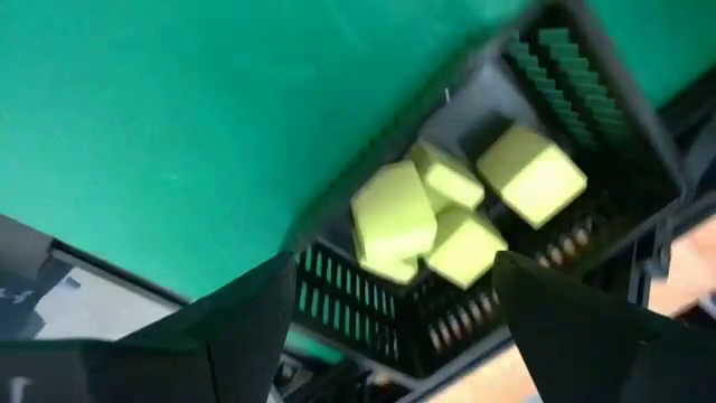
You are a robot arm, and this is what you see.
If the cube @ 396,224 and the yellow-green block @ 535,178 traded places in a tray, with the cube @ 396,224 moving to where the yellow-green block @ 535,178 is, which way in the image would the cube @ 396,224 move, left or right?
1: left
2: right
2
Moving a pointer rightward across the image, is the cube @ 396,224 reached after the yellow-green block @ 535,178?
1: no
2: yes
1
